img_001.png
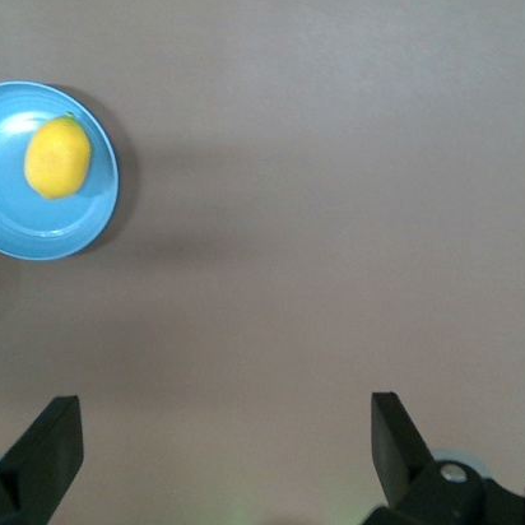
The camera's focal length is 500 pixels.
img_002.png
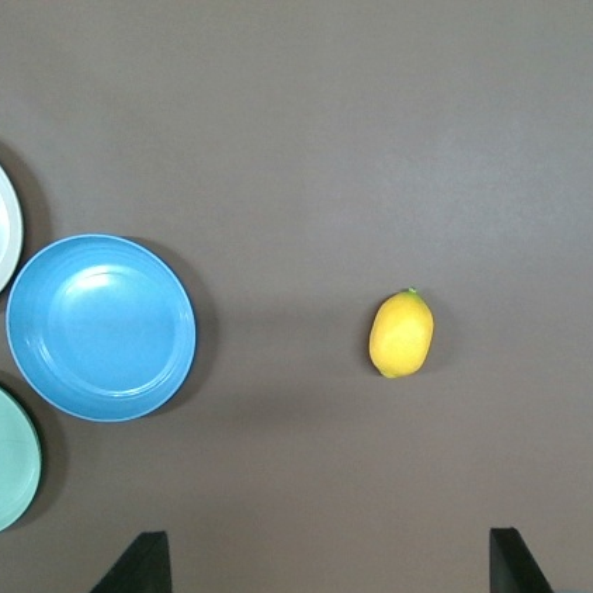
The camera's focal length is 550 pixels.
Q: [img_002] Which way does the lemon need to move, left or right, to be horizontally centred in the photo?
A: left
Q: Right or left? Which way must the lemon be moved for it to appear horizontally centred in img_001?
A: right
